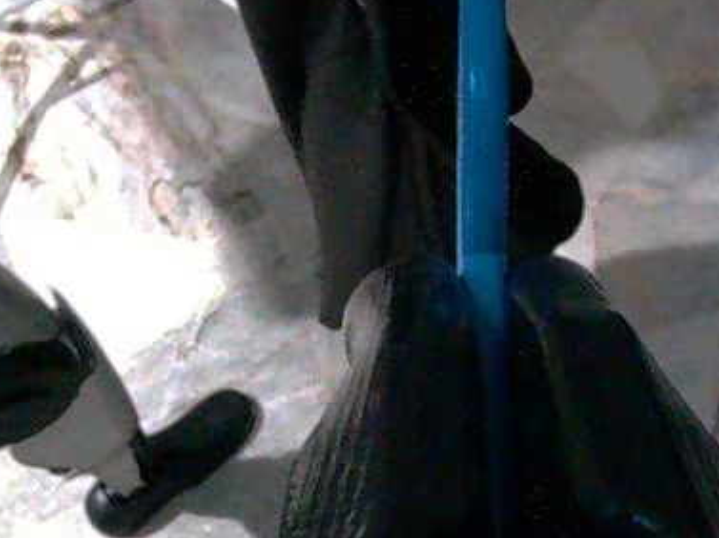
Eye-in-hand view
The scene depth at the blue bar @ [483, 52] is ten centimetres.
Point [220, 140] has a depth from the camera of one hundred centimetres.
Point [380, 355] appears at a camera distance of eight centimetres.
